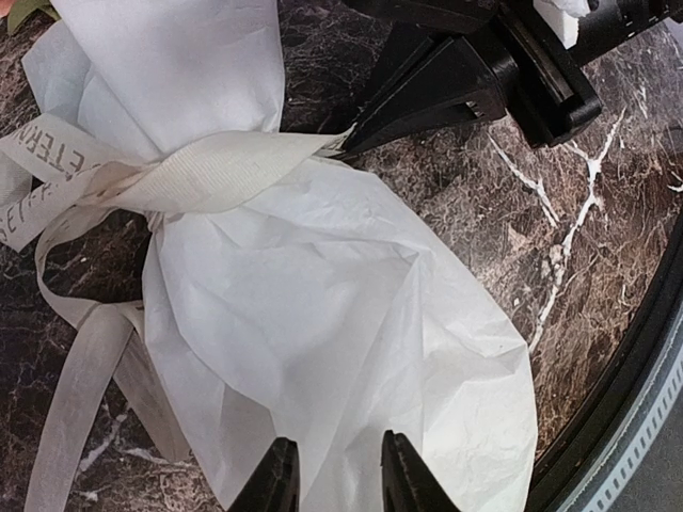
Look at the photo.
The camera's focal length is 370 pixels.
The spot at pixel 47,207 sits 3.7 inches from the camera.
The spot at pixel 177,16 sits 4.0 inches from the camera.
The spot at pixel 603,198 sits 8.4 inches from the camera.
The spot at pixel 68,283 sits 5.7 inches from the camera.
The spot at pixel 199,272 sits 4.2 inches from the camera.
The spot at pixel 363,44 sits 7.3 inches from the camera.
